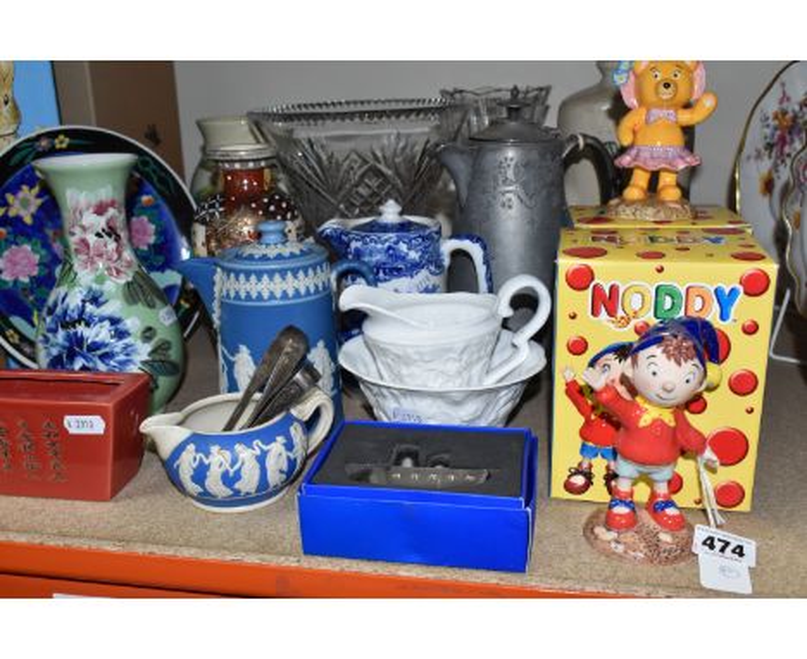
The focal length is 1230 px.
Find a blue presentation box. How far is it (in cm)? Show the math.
Location: (423, 508)
Edge pixels: (299, 511), (533, 504)
Span in pixels = sqrt((533 - 299)^2 + (511 - 504)^2) = 234 px
Real span: about 17.7 cm
Distance = focal length * real span / span in pixels = 1230 * 17.7 / 234 = 93.0 cm
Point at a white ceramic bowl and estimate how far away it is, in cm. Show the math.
Location: (442, 397)
Edge pixels: (359, 385), (523, 392)
Span in pixels = sqrt((523 - 359)^2 + (392 - 385)^2) = 164 px
Real span: about 14.2 cm
Distance = focal length * real span / span in pixels = 1230 * 14.2 / 164 = 106.5 cm
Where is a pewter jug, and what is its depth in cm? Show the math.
Location: (516, 194)
Edge pixels: (495, 283), (516, 90)
Span in pixels = sqrt((516 - 495)^2 + (283 - 90)^2) = 194 px
Real span: about 18.2 cm
Distance = focal length * real span / span in pixels = 1230 * 18.2 / 194 = 115.4 cm
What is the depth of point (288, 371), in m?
1.009
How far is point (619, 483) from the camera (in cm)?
97.7
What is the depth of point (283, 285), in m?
1.065
